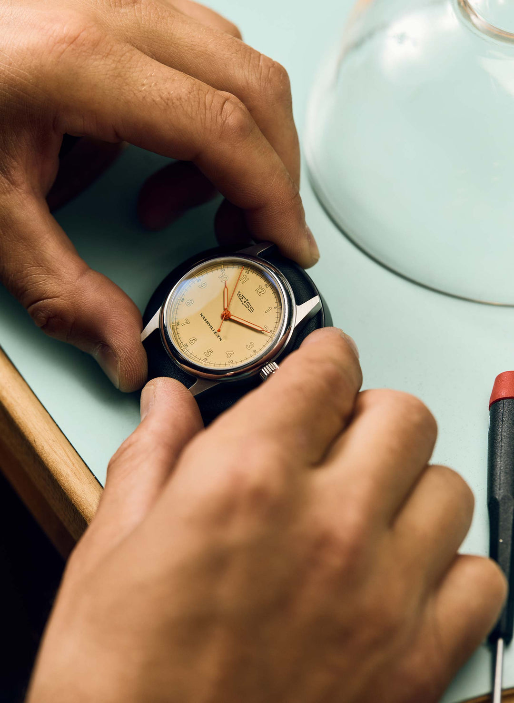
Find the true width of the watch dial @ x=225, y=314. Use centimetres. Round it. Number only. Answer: 3
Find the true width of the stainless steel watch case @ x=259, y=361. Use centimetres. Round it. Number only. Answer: 4
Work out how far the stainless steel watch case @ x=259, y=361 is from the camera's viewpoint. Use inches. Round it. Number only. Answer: 9
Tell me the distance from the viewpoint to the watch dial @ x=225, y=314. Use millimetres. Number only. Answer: 226
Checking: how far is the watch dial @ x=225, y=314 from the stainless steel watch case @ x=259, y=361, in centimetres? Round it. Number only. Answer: 2
